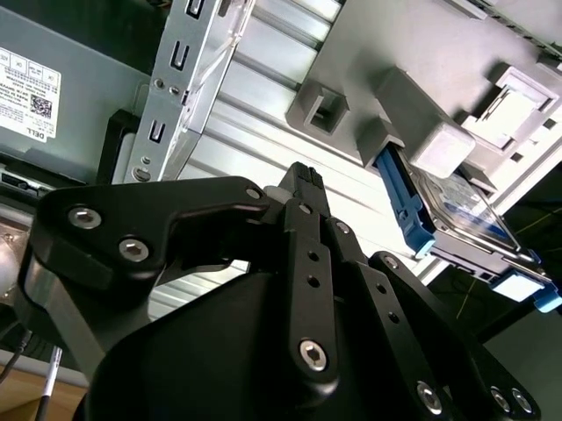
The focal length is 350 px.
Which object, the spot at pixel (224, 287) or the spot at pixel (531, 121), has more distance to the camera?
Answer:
spot at pixel (531, 121)
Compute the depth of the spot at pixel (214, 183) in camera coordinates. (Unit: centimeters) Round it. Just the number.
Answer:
11
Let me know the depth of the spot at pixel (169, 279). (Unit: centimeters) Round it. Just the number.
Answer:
9
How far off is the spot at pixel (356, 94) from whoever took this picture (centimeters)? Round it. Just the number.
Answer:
32
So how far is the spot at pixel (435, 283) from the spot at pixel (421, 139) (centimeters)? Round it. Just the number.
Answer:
154
